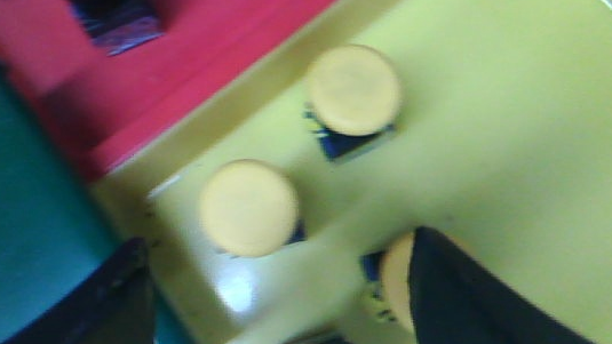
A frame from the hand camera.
Prompt: how much the gripper must go left-right, up-down and front-back for touching the yellow button at (355, 89)?
a: left by 2.9 cm, up by 0.5 cm and forward by 11.5 cm b: right by 2.9 cm, up by 0.5 cm and forward by 11.5 cm
Response: b

Prompt: Need the left-right offset of the yellow tray at (507, 18) wrt the fingertips.
a: left by 12.2 cm b: right by 12.2 cm
Response: b

Prompt: Depth to the yellow tray at (507, 18), please.
a: 18.8 cm b: 30.3 cm
Response: b

